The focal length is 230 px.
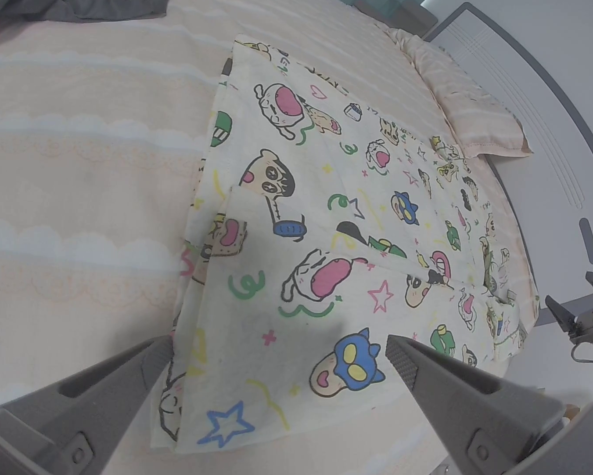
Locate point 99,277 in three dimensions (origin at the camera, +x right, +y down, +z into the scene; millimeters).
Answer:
(-92, 20, 84)

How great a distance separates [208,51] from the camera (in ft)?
0.559

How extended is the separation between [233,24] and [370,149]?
234 mm

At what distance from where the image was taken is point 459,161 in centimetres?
43.8

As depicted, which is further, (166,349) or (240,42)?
(240,42)

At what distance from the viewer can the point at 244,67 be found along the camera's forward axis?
0.565 feet

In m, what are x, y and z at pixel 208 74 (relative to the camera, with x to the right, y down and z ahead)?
(-0.074, -0.140, 0.160)

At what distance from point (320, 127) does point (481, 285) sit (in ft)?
1.044

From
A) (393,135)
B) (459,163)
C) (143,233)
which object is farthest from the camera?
(459,163)

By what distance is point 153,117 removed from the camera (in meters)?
0.123

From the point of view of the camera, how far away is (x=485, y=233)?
1.271ft

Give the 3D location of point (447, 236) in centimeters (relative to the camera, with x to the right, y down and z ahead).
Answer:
(20.1, -0.1, 27.4)

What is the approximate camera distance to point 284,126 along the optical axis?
173 millimetres

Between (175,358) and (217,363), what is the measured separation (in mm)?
19

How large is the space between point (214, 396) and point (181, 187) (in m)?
0.111

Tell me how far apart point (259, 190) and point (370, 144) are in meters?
0.173

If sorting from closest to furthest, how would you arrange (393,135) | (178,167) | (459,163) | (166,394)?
(166,394)
(178,167)
(393,135)
(459,163)

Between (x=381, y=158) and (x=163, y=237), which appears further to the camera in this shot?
(x=381, y=158)

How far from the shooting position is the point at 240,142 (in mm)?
146

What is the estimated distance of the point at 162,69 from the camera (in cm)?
13.8

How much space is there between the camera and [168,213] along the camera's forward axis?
0.112 metres

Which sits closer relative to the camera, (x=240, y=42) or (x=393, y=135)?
(x=240, y=42)

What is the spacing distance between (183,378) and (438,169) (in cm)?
43.9
